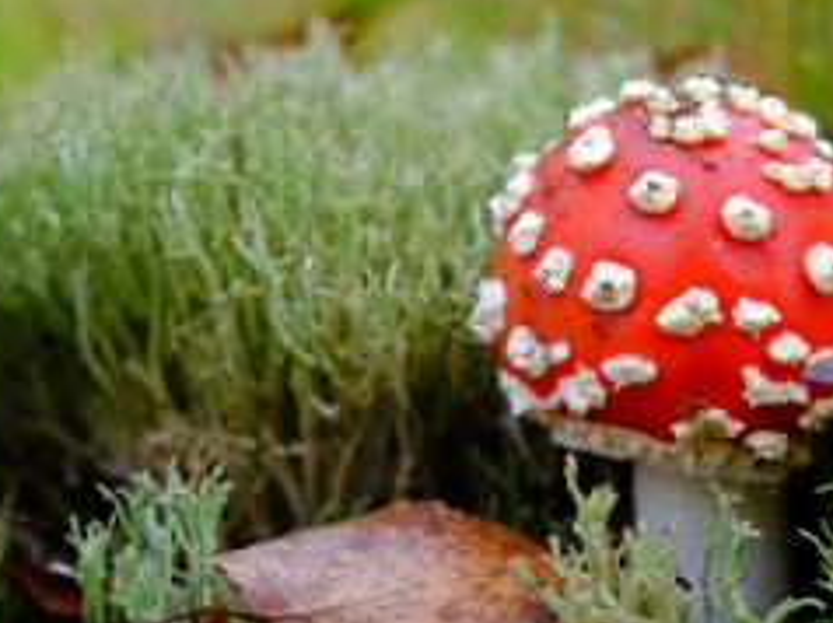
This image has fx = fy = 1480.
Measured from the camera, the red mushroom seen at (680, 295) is 18.5 cm away.
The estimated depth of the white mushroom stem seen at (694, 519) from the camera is 21.2 cm.
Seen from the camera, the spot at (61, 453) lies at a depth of 25.8 cm.
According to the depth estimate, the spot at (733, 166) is 19.1 cm from the camera.
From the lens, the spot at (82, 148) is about 23.4 cm away.
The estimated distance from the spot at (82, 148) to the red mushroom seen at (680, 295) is 10.8 cm.
